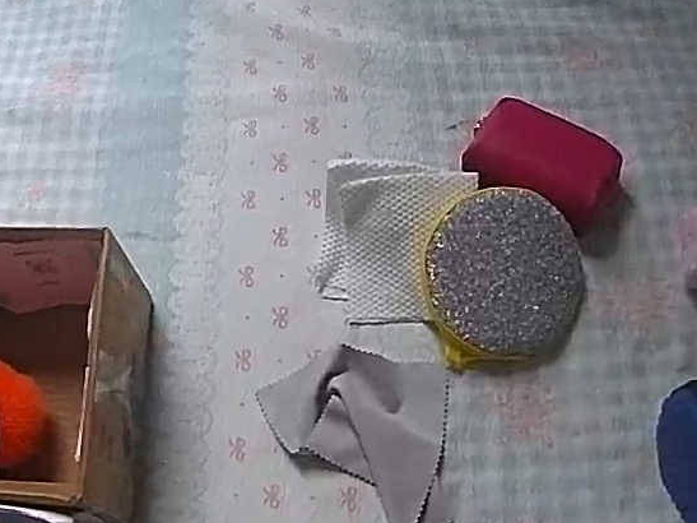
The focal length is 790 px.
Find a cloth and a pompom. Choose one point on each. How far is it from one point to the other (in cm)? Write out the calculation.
Cloth: at (359, 411), depth ≈ 47.2 cm
Pompom: at (19, 406), depth ≈ 45.2 cm
Gap in the image plane ≈ 21.4 cm
Depth gap = 47.2 − 45.2 = 2.0 cm
Straight-line distance = √(gap in the image plane² + depth gap²) = √(21.4² + 2.0²) = 21.5 cm
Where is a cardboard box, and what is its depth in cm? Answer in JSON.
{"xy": [55, 302], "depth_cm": 52.5}
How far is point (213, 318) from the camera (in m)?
0.529
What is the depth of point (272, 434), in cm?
48.1
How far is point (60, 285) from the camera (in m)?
0.506
